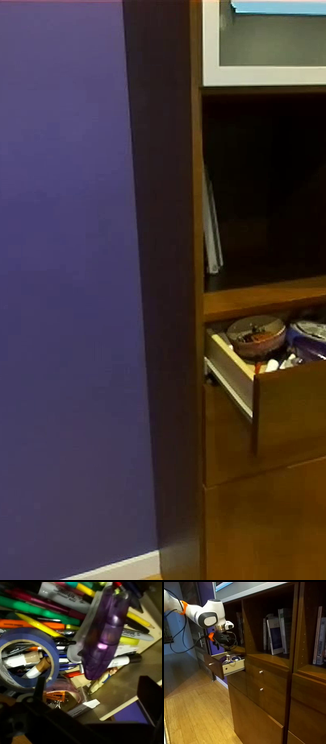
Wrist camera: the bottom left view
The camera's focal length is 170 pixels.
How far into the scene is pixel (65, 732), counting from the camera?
Around 8.1 centimeters.

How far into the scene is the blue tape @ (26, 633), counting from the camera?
Around 20.0 centimeters.

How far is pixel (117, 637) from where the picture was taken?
Around 21.7 centimeters.

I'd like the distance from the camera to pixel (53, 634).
Around 24.3 centimeters.

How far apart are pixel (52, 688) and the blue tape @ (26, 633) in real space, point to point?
Around 10.4 centimeters.

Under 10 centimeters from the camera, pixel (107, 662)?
No.

